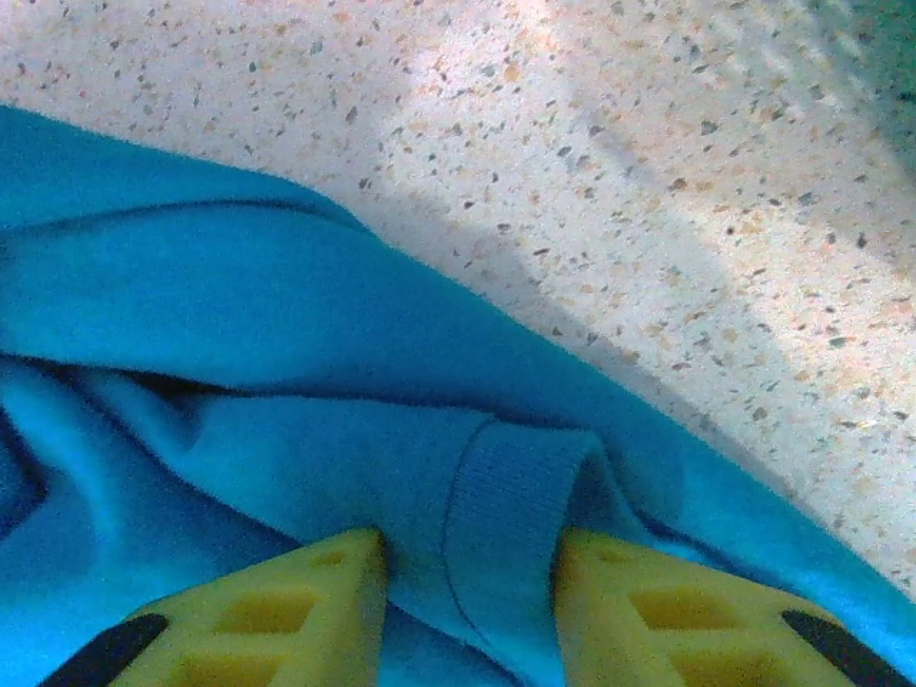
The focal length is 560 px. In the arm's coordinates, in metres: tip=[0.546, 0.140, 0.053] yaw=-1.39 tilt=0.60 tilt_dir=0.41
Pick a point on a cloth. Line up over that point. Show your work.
Cloth: pixel (239, 382)
Going straight down, the gripper lands at: (468, 557)
Offset right in the picture: about -0.044 m
Offset up in the picture: about 0.029 m
Picture right, in the arm's axes = (cos(yaw), sin(yaw)) = (cos(-1.39), sin(-1.39)) = (0.180, -0.984)
Picture up, in the arm's axes = (-sin(yaw), cos(yaw)) = (0.984, 0.180)
Move = offset right * picture right + offset up * picture up = -0.044 * (0.180, -0.984) + 0.029 * (0.984, 0.180) = (0.021, 0.049) m
Goal = tip + move = (0.546, 0.140) + (0.021, 0.049) = (0.567, 0.189) m
Distance to move = sqrt(0.021^2 + 0.049^2) = 0.053 m
Lined up before the move (within 0.02 m)? 0.053 >= 0.02, so no
